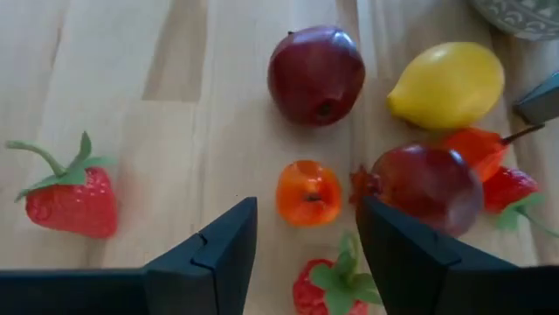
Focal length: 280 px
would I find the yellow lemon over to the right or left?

Right.

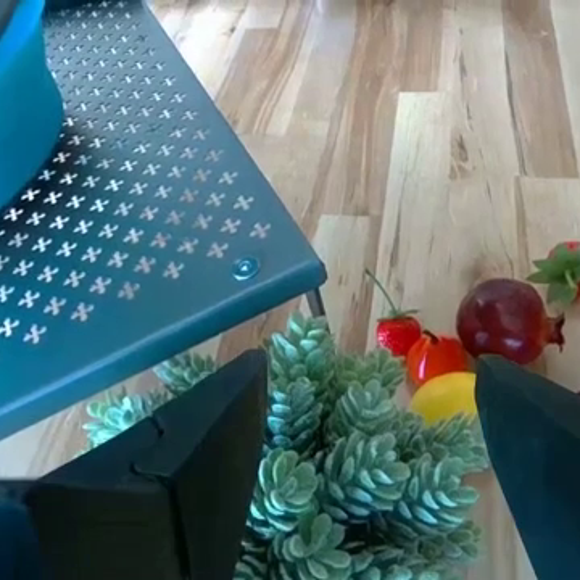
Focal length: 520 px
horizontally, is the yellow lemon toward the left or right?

Right.

